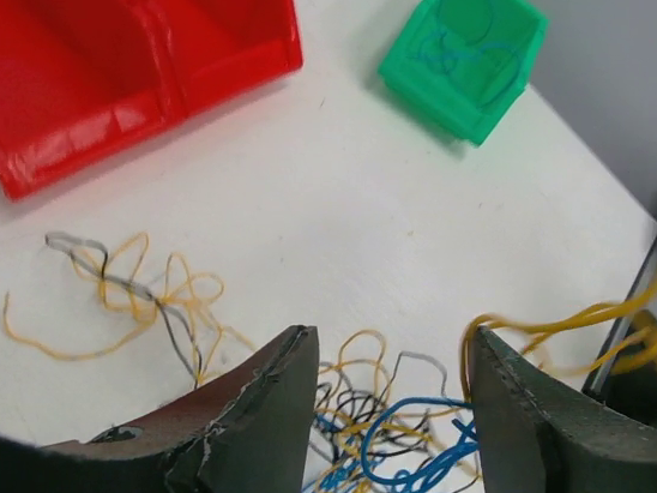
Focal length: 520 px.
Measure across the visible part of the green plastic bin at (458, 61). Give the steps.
True size ≈ 12.0 cm
Opposite edges: (411, 16), (522, 89)
Apparent size = √((522 − 411)² + (89 − 16)²) = 133 px
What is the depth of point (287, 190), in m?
0.400
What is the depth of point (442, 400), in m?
0.389
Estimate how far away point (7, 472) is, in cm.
3.6
